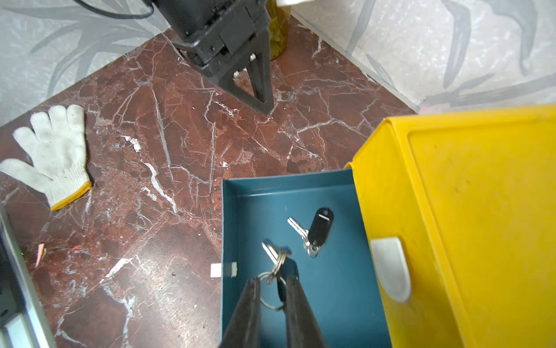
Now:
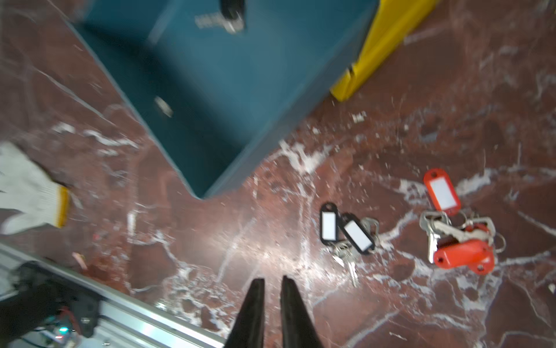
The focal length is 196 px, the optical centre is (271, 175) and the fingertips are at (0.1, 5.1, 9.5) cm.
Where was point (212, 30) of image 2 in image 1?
[294, 233]
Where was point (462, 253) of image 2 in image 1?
out of view
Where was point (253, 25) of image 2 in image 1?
[320, 259]
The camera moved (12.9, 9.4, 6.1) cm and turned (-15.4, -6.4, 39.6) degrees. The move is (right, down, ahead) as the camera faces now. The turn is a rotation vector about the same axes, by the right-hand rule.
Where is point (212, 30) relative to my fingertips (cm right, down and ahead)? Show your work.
Match in image 1: (294, 233)
Lens distortion: small, but non-square pixels can throw off triangulation
Depth by eye ≈ 19.0 cm
Right of the camera ≈ -5.8 cm
Down from the camera ≈ -13.2 cm
From the fingertips = (right, down, depth) - fingertips = (-5.8, -13.2, 19.0) - (0.1, 5.1, 9.5) = (-5.9, -18.3, 9.5) cm
Between the fingers? no
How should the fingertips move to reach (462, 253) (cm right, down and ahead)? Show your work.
Match in image 1: out of view, so can't triangulate
Depth by eye ≈ 20.3 cm
Right of the camera ≈ 19.9 cm
Down from the camera ≈ 7.6 cm
From the fingertips = (right, down, depth) - fingertips = (19.9, 7.6, 20.3) - (0.1, 5.1, 9.5) = (19.8, 2.5, 10.8) cm
Between the fingers? no
